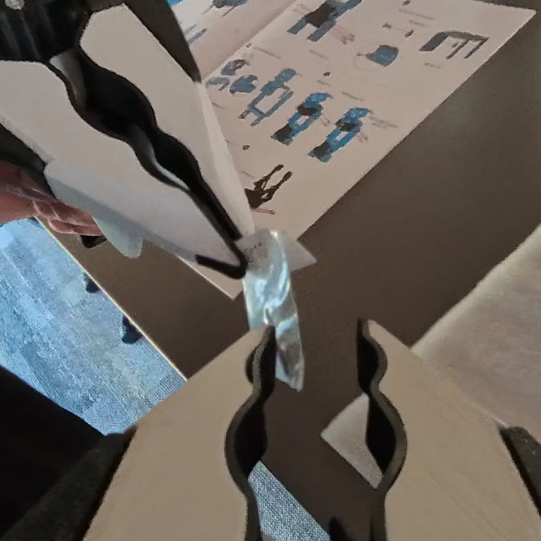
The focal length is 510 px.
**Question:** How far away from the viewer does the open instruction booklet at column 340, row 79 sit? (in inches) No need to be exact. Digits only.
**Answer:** 16

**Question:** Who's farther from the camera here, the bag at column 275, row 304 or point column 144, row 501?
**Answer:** bag at column 275, row 304

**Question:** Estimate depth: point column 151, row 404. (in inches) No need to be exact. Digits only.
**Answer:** 67

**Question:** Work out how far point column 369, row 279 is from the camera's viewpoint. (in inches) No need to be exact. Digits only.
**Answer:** 11

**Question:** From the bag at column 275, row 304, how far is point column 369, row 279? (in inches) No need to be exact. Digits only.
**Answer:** 5

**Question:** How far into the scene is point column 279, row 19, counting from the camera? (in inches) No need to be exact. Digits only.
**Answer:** 19

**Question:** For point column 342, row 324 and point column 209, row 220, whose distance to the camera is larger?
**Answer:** point column 342, row 324

